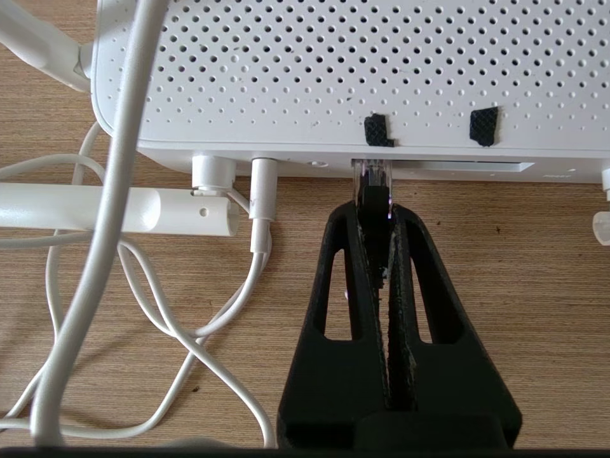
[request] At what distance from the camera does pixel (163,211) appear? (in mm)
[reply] 132 mm
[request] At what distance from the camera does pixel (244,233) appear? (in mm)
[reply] 154 mm
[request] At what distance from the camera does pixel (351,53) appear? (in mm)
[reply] 120 mm
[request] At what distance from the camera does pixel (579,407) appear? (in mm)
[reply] 133 mm
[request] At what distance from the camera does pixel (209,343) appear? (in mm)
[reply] 151 mm
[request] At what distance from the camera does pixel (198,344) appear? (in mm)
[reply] 146 mm
